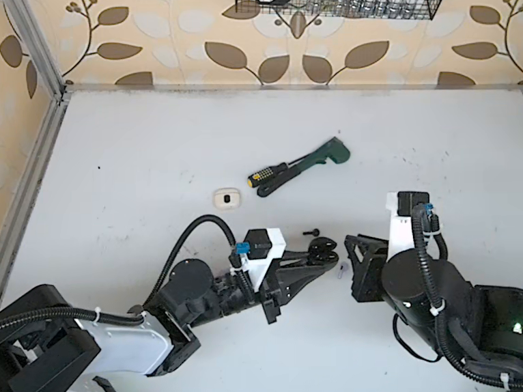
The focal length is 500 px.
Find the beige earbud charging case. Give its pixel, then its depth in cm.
(223, 199), 100.3 cm
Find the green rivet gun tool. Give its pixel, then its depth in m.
(267, 179), 1.038 m
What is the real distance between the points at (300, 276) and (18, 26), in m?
0.832
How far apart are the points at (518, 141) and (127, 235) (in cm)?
87.0
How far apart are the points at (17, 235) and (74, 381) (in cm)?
62.4
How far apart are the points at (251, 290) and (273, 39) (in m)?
0.640
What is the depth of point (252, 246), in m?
0.643
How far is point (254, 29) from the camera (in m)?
1.129
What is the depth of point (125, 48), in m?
1.176
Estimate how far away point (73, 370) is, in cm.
45.2
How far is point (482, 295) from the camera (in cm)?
53.8
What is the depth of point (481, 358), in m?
0.485
